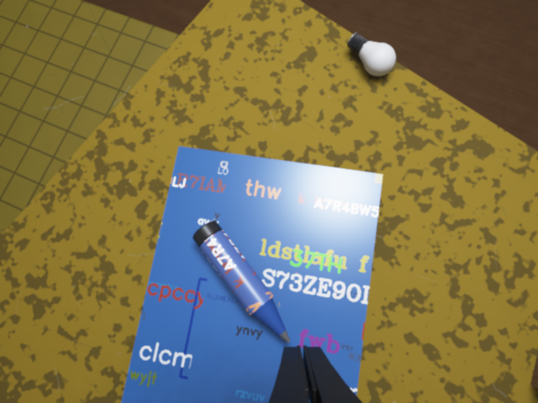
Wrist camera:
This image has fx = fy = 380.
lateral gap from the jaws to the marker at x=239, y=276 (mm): left by 30
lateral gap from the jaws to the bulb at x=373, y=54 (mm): right by 61
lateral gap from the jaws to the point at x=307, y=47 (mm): right by 16
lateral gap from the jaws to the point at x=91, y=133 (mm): left by 152
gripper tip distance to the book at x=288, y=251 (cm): 11.5
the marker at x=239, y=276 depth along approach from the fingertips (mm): 93
